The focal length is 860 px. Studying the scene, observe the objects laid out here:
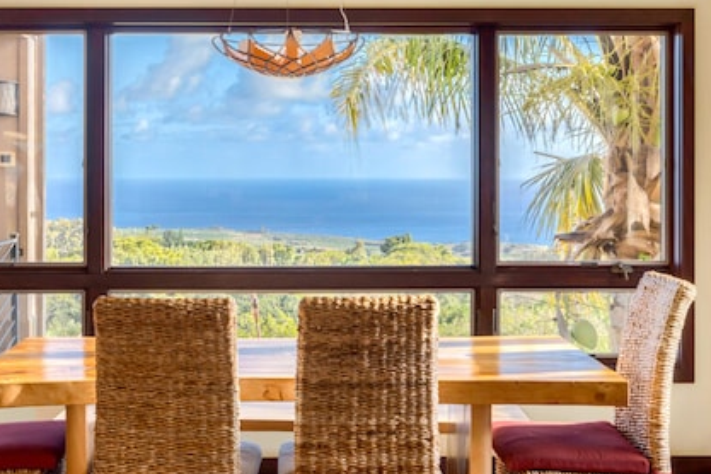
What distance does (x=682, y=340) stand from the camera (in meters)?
4.08

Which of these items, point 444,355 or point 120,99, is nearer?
point 444,355

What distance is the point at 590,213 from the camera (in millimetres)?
4131

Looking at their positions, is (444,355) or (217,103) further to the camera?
(217,103)

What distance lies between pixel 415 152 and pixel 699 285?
145cm

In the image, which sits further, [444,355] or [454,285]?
[454,285]

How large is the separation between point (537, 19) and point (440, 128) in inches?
26.1

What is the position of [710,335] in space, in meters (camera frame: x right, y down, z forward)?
(1.63, 0.45, 4.07)

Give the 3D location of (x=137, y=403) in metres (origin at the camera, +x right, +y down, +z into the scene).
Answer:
(-0.60, 0.45, 2.35)

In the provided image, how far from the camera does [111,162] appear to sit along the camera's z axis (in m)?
3.99

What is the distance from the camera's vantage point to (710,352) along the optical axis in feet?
13.3

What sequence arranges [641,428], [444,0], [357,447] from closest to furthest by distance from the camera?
[357,447] → [641,428] → [444,0]

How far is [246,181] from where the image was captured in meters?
4.06

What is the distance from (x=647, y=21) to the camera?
13.1 feet

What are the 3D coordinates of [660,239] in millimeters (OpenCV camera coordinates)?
(1439, 9, 4132)

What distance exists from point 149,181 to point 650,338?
7.63ft

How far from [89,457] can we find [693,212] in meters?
2.84

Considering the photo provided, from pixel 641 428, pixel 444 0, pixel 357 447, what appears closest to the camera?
pixel 357 447

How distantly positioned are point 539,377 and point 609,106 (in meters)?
1.89

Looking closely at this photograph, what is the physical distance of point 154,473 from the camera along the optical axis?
2.38 m

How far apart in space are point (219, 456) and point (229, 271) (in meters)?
1.70

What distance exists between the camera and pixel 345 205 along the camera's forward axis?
13.4 ft

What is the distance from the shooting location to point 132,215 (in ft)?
13.2
